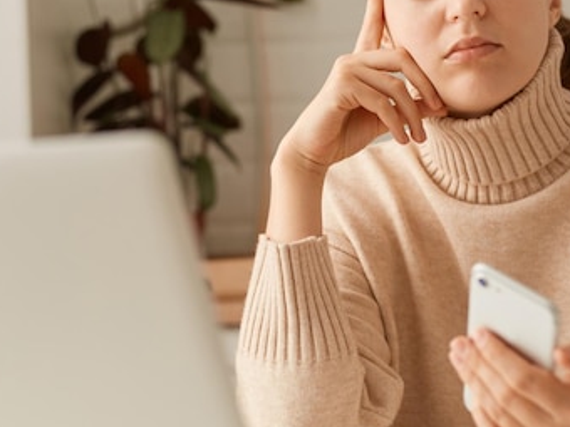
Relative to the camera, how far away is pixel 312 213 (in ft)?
4.69

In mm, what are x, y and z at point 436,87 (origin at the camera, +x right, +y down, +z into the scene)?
(151, -125, 1478)

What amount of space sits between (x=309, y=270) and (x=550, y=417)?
15.9 inches

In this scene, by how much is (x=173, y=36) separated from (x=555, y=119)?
4.44 ft

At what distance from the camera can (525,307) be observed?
36.8 inches

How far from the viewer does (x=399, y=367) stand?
5.10ft

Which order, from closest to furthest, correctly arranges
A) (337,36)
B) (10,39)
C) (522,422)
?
1. (522,422)
2. (10,39)
3. (337,36)

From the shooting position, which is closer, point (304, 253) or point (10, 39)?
point (304, 253)

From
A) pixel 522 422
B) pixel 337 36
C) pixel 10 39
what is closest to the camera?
pixel 522 422

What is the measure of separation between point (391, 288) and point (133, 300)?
996 millimetres

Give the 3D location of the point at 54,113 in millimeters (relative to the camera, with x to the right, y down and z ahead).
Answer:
(-443, -193, 2870)

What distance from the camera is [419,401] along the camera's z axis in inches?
60.9

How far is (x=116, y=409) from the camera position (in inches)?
23.2

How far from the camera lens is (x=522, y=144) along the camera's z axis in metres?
1.50

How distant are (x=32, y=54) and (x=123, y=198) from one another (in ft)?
7.19

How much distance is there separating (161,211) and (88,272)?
4 centimetres

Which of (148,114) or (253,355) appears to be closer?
(253,355)

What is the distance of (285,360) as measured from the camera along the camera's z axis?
54.1 inches

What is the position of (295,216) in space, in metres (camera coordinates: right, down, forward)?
(0.01, 0.00, 1.42)

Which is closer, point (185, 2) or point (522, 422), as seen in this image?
point (522, 422)

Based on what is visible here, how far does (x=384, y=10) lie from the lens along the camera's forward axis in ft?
5.07

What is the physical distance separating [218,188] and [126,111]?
27 cm

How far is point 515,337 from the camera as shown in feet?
3.19
